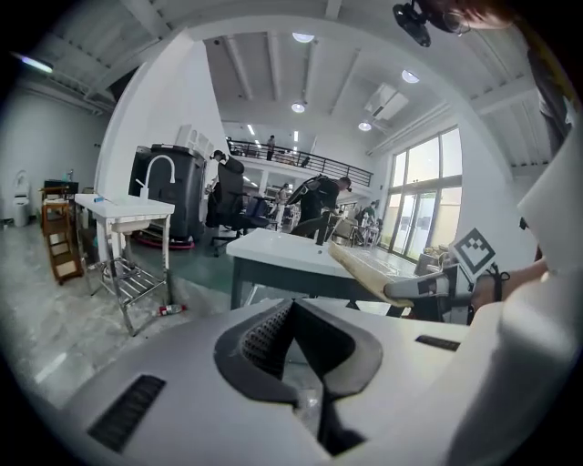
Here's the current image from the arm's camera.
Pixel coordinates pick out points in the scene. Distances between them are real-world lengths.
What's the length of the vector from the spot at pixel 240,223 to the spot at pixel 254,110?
6.91 meters
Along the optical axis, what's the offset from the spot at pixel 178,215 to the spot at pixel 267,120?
4.29 meters
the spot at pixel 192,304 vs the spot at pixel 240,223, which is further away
The spot at pixel 240,223
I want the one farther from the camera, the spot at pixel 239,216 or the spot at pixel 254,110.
The spot at pixel 254,110
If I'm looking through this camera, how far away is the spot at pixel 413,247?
3.53 meters
